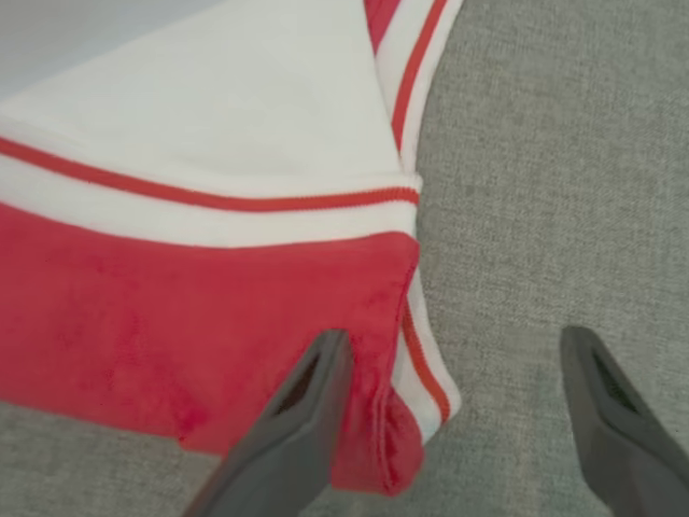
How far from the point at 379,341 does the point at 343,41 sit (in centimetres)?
8.3

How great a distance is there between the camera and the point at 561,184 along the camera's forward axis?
14.3cm

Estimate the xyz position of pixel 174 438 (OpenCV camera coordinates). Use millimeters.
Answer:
(-38, 42, 127)

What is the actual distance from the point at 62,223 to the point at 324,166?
0.064 meters

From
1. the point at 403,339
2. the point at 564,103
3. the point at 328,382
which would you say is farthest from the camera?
the point at 564,103

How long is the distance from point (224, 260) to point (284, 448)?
0.066 meters

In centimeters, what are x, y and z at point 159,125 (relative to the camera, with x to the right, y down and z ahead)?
(-4.6, -3.3, 14.6)

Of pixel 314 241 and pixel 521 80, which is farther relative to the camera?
pixel 521 80

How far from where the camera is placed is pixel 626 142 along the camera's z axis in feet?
0.484

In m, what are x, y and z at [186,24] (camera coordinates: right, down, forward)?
(-0.041, -0.061, 0.153)

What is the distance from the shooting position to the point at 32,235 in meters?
0.139

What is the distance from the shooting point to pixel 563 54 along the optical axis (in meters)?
0.157

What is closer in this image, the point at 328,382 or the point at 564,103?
the point at 328,382

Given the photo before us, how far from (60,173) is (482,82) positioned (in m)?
0.113

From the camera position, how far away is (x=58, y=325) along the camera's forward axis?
133mm

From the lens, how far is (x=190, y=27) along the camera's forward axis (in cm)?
15.2

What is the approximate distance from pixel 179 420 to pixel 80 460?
2.3 centimetres

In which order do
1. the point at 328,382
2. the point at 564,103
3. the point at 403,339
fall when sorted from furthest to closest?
the point at 564,103 → the point at 403,339 → the point at 328,382

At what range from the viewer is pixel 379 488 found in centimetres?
11.7

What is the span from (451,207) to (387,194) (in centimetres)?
1.9

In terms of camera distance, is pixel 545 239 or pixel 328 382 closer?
pixel 328 382

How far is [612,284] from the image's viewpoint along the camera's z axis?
134 mm

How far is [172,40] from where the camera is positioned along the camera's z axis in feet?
0.498
